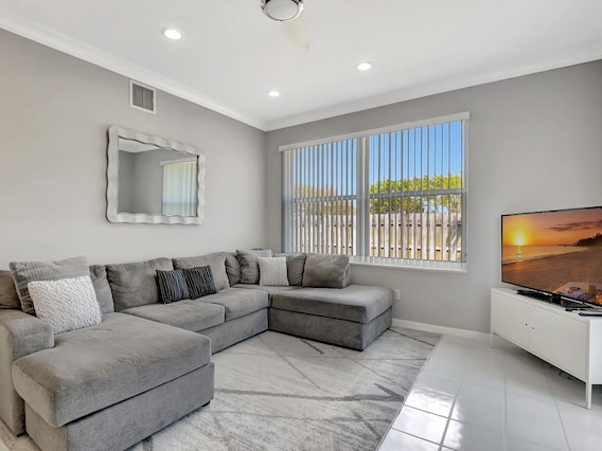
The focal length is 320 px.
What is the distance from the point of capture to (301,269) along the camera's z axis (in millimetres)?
4133

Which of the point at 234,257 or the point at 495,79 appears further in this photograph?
the point at 234,257

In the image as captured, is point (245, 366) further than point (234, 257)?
No

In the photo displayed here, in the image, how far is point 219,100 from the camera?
160 inches

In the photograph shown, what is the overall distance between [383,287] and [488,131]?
2.06 metres

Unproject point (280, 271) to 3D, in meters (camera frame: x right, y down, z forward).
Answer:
(-0.27, 0.59, 4.14)

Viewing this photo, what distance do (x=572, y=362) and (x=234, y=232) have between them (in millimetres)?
3733

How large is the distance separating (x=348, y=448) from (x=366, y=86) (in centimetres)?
344

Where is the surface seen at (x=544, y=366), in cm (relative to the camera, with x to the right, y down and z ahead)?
(209, 122, 279)

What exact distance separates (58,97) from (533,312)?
4.39 m

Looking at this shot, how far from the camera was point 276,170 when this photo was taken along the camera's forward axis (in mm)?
5026

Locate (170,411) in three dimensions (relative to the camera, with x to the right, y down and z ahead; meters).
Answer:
(-0.77, 1.09, 1.88)

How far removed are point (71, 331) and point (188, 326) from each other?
82cm

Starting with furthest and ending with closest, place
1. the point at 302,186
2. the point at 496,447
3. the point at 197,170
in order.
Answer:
1. the point at 302,186
2. the point at 197,170
3. the point at 496,447

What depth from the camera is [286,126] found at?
4.86 meters

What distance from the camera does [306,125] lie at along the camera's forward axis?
15.4ft

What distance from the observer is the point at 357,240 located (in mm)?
4253

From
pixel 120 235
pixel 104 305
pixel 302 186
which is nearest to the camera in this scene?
pixel 104 305

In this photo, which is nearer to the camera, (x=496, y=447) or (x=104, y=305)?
(x=496, y=447)

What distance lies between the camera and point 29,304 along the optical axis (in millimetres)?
2151

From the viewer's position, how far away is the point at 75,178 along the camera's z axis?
2836 millimetres

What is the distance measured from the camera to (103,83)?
9.89 ft

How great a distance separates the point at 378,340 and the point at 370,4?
3.04 m
